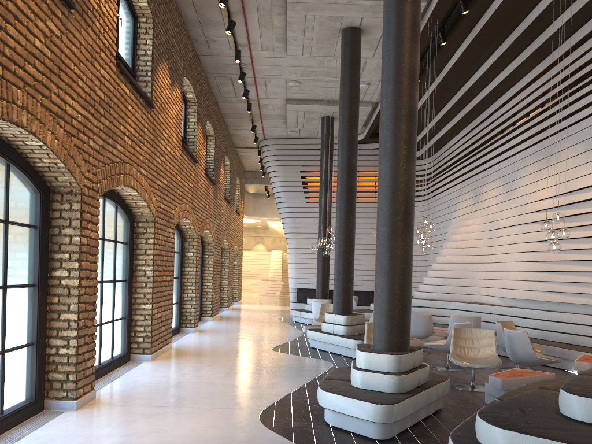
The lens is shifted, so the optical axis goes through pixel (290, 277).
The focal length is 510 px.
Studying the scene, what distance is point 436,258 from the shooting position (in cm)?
1297

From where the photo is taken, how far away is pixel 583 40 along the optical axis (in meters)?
7.97

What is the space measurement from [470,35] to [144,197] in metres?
6.60

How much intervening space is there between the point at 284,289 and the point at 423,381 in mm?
31736

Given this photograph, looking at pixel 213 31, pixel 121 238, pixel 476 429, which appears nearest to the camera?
pixel 476 429

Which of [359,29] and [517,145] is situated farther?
[517,145]

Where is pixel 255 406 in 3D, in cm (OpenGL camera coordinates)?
(-38, -140, -549)

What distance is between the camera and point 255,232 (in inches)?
1525

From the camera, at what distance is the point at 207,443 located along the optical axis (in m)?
4.29

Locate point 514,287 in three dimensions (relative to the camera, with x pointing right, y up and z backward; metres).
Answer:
(4.40, -0.19, -10.01)

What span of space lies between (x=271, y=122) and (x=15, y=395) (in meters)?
12.9

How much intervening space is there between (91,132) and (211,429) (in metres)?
3.30

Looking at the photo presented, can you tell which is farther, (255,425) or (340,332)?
(340,332)

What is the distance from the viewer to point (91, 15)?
5.22 m

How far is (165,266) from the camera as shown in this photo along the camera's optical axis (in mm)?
8724

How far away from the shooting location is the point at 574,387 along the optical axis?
3487 millimetres

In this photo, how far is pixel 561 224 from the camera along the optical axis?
8581 mm

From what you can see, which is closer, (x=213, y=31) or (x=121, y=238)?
(x=121, y=238)

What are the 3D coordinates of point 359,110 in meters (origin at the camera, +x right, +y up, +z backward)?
(1.93, 4.62, -14.10)

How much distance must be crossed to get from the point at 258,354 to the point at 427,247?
3540 mm

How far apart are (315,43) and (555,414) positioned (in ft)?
28.7

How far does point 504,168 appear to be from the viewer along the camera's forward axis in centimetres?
1060

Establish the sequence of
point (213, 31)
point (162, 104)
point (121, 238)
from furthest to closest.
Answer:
point (213, 31)
point (162, 104)
point (121, 238)
